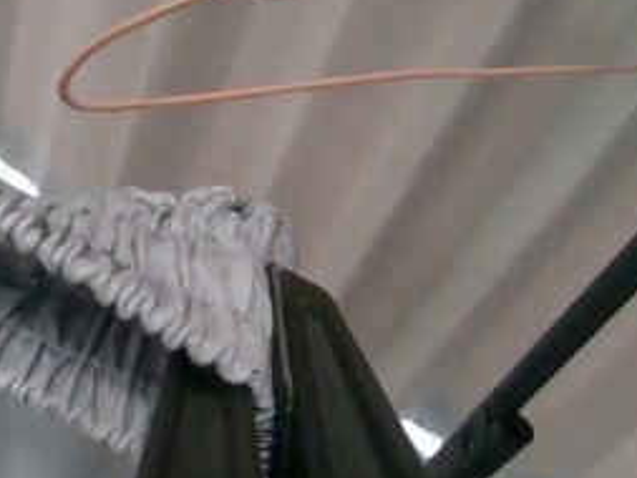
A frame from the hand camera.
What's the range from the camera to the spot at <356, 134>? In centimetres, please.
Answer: about 123 centimeters
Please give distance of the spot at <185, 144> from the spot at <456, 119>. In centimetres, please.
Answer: about 46 centimeters
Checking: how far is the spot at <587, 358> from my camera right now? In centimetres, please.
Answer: about 125 centimeters
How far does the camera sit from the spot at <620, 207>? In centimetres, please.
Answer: about 113 centimeters
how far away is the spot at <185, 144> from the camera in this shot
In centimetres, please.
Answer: about 136 centimeters
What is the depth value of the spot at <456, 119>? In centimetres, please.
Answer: about 114 centimeters
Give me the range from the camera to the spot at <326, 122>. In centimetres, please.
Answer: about 124 centimeters
